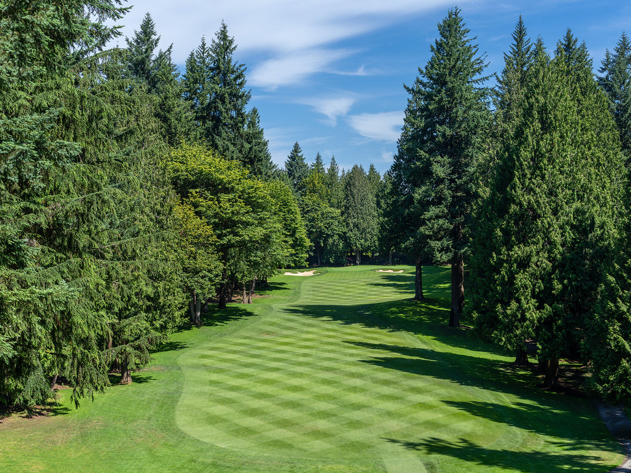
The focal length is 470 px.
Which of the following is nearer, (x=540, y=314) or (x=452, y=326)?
(x=540, y=314)

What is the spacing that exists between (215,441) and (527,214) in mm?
19207

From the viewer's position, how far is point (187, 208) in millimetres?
39665

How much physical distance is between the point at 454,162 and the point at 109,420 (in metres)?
32.4

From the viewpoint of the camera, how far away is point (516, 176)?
25.3m

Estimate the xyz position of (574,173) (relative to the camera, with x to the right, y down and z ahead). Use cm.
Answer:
(1397, -340, 2537)

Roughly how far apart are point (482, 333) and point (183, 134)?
3763cm

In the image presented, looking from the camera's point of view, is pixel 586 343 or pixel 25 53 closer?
pixel 25 53

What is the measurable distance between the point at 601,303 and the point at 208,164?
109ft

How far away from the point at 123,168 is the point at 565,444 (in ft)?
66.5

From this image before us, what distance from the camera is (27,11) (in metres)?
10.9

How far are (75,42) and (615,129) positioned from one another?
4029cm

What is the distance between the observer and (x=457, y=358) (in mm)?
31395

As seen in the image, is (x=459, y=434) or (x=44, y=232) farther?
(x=459, y=434)

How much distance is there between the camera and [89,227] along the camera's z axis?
15.1m

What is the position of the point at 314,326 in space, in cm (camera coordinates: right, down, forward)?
(-11, 776, 4044)

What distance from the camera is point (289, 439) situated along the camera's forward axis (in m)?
18.6

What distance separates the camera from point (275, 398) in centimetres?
2300

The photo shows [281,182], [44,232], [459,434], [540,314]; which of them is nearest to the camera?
[44,232]

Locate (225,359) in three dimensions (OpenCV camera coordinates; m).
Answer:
(-5.98, 8.15, 31.03)

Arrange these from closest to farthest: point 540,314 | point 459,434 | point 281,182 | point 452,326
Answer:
point 459,434 < point 540,314 < point 452,326 < point 281,182

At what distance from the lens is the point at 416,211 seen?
40.5 meters

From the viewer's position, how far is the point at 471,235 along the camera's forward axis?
3552cm
